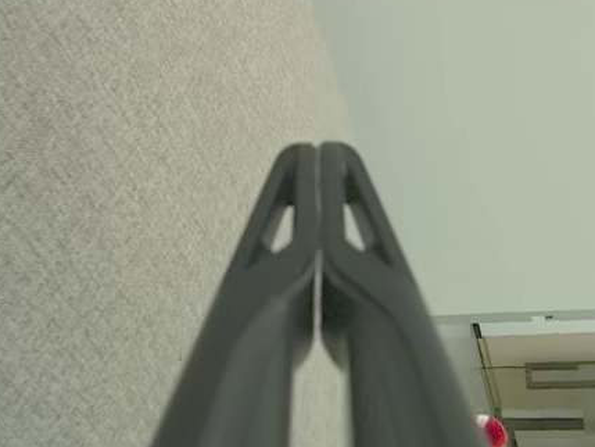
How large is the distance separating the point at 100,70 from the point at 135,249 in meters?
0.058

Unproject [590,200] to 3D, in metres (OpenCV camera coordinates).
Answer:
(0.401, -0.033, 0.927)

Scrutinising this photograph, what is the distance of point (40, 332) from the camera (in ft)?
0.612

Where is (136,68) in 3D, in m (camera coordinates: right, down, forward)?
(-0.053, -0.051, 0.220)

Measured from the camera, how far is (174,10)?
0.796 feet

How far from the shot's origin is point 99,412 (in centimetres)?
20.9

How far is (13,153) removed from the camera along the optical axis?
0.174 m

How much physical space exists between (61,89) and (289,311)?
13.8 centimetres

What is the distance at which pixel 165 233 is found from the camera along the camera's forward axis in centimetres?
23.6

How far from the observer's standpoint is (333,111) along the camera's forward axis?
463 mm

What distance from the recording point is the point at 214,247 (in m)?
0.264

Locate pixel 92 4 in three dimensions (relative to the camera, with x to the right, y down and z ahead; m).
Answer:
(-0.063, -0.067, 0.200)

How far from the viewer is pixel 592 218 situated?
0.950 metres

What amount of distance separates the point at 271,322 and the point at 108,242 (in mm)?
146

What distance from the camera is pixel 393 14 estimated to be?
0.779m
